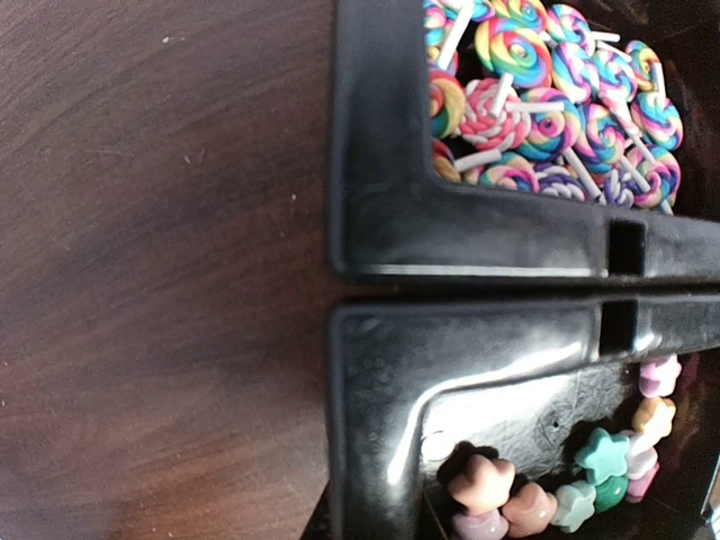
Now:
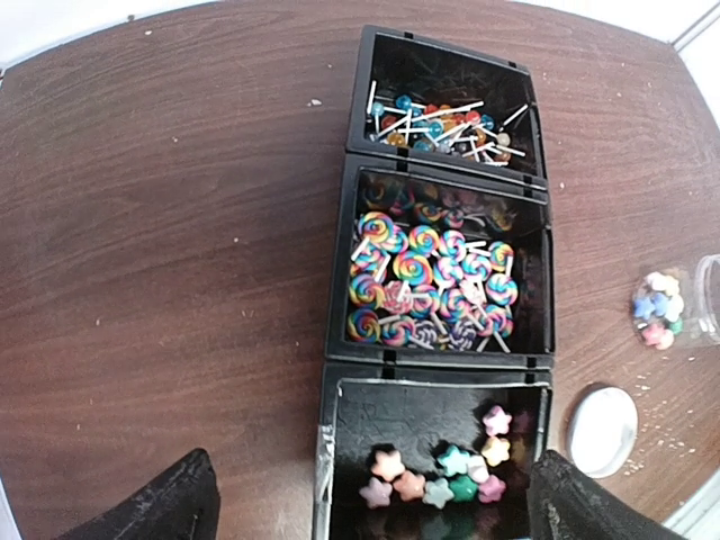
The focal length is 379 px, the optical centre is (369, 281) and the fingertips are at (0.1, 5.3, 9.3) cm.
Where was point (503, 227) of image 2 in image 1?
[638, 18]
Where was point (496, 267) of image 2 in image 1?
[642, 82]
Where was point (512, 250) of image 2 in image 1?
[658, 59]
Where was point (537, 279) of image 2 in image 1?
[706, 116]
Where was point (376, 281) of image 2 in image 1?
[443, 70]
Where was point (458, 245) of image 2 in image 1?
[581, 31]
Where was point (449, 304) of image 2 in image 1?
[591, 133]
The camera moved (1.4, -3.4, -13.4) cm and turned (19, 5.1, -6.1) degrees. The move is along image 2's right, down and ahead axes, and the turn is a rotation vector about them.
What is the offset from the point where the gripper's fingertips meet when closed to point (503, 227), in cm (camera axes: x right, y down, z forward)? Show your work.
In image 1: (638, 18)
Lens distortion: too large to triangulate
Depth by eye ≈ 28.7 cm
Right of the camera ≈ 10.7 cm
Down from the camera ≈ -4.3 cm
From the fingertips = (right, down, depth) − fingertips = (10.7, -4.3, 28.7) − (0.1, 5.3, 9.3) = (10.6, -9.6, 19.4) cm
Between the fingers? no
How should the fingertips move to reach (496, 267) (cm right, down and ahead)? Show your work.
In image 1: (642, 82)
Lens distortion: too large to triangulate
Depth by eye ≈ 29.8 cm
Right of the camera ≈ 10.4 cm
Down from the camera ≈ -1.2 cm
From the fingertips = (right, down, depth) − fingertips = (10.4, -1.2, 29.8) − (0.1, 5.3, 9.3) = (10.3, -6.5, 20.5) cm
Between the fingers? no
